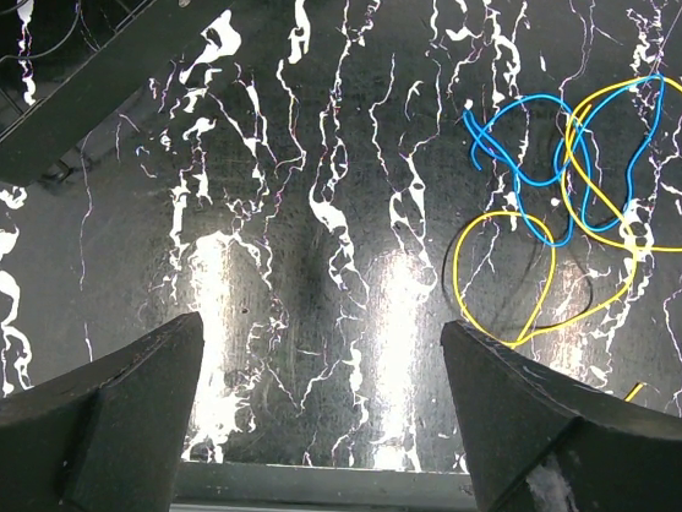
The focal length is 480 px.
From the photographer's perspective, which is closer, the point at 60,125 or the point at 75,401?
the point at 75,401

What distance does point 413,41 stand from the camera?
32.5 centimetres

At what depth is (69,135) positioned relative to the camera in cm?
27.8

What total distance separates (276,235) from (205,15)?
0.138 metres

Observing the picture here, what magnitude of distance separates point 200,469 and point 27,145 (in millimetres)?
232

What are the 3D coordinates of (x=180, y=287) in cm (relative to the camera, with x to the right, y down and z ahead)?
(-10.8, 2.1, 31.7)

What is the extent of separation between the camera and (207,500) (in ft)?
1.081

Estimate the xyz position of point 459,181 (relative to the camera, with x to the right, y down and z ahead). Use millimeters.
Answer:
(81, -50, 329)

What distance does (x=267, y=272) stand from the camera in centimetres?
32.1

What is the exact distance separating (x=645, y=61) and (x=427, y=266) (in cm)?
20.9

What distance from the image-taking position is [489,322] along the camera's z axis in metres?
0.332

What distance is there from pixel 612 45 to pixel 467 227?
0.532 feet

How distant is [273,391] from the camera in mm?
323

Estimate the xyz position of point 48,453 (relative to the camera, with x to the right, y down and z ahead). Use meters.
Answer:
(-0.040, 0.027, 0.062)

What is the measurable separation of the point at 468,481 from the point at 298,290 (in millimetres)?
183

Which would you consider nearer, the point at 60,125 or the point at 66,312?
the point at 60,125

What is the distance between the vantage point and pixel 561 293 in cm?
33.5

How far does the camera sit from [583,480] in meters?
0.071

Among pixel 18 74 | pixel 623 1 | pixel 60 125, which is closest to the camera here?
pixel 60 125

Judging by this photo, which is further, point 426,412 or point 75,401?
point 426,412

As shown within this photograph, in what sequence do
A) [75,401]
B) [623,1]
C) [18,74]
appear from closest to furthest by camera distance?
[75,401] < [18,74] < [623,1]

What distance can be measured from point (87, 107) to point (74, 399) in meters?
0.241

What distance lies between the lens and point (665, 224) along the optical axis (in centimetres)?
34.0
